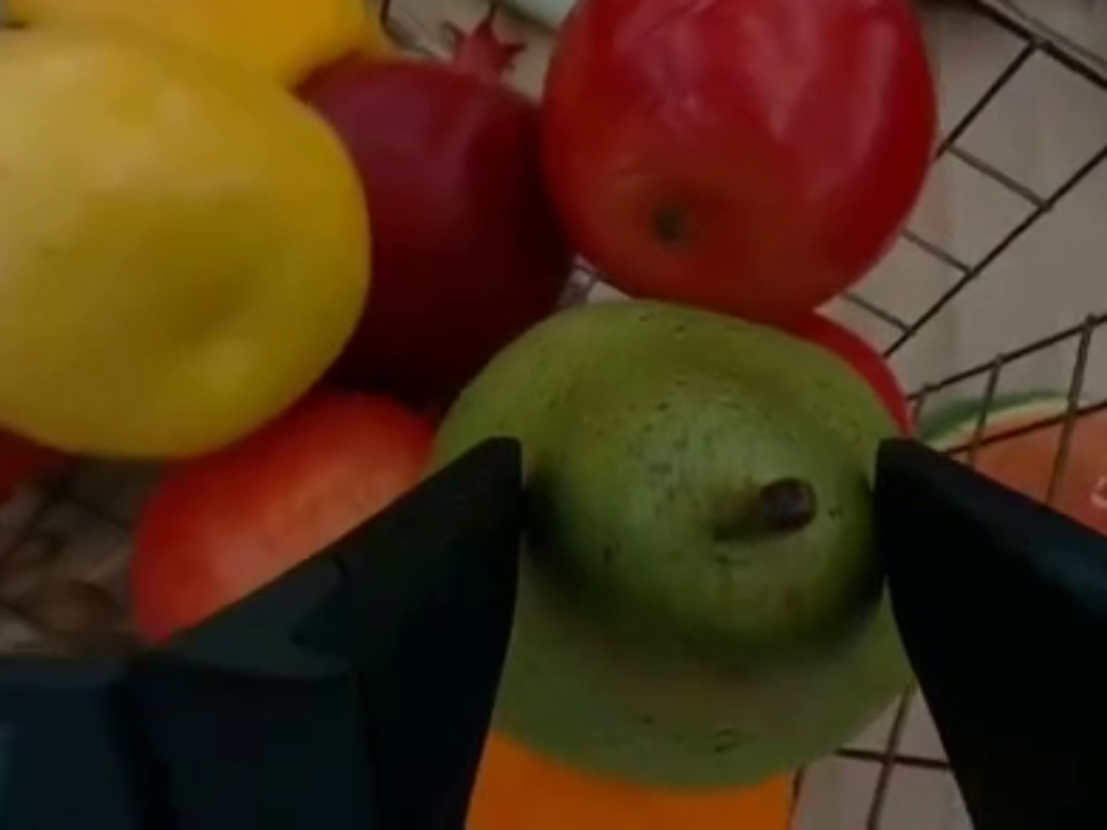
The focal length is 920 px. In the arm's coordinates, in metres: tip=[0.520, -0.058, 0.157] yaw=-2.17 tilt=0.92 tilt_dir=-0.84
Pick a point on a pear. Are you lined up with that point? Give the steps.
Pear: pixel (681, 532)
Going straight down, the gripper lands at: (714, 489)
Error right in the picture ≈ -0.008 m
Error up in the picture ≈ -0.009 m
Picture right, in the arm's axes = (cos(yaw), sin(yaw)) = (cos(-2.17), sin(-2.17)) = (-0.564, -0.826)
Picture up, in the arm's axes = (-sin(yaw), cos(yaw)) = (0.826, -0.564)
Move = error right × picture right + error up × picture up = -0.008 × (-0.564, -0.826) + (-0.009) × (0.826, -0.564) = (-0.003, 0.012) m
New position = tip + move = (0.520, -0.058) + (-0.003, 0.012) = (0.517, -0.046) m
Distance to move = √((-0.003)² + 0.012²) = 0.012 m
Lined up (within 0.02 m)? 0.012 < 0.02, so yes
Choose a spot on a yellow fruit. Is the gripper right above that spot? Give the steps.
Yellow fruit: pixel (103, 238)
Going straight down, the gripper lands at: (714, 489)
Error right in the picture ≈ -0.081 m
Error up in the picture ≈ 0.038 m
Picture right, in the arm's axes = (cos(yaw), sin(yaw)) = (cos(-2.17), sin(-2.17)) = (-0.564, -0.826)
Picture up, in the arm's axes = (-sin(yaw), cos(yaw)) = (0.826, -0.564)
Move = error right × picture right + error up × picture up = -0.081 × (-0.564, -0.826) + 0.038 × (0.826, -0.564) = (0.077, 0.045) m
New position = tip + move = (0.520, -0.058) + (0.077, 0.045) = (0.597, -0.013) m
Distance to move = √(0.077² + 0.045²) = 0.089 m
Lined up (within 0.02 m)? 0.089 ≥ 0.02, so no
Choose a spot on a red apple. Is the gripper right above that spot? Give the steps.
Red apple: pixel (744, 111)
Going straight down, the gripper lands at: (714, 489)
Error right in the picture ≈ 0.013 m
Error up in the picture ≈ 0.074 m
Picture right, in the arm's axes = (cos(yaw), sin(yaw)) = (cos(-2.17), sin(-2.17)) = (-0.564, -0.826)
Picture up, in the arm's axes = (-sin(yaw), cos(yaw)) = (0.826, -0.564)
Move = error right × picture right + error up × picture up = 0.013 × (-0.564, -0.826) + 0.074 × (0.826, -0.564) = (0.054, -0.052) m
New position = tip + move = (0.520, -0.058) + (0.054, -0.052) = (0.574, -0.110) m
Distance to move = √(0.054² + (-0.052)²) = 0.075 m
Lined up (within 0.02 m)? 0.075 ≥ 0.02, so no
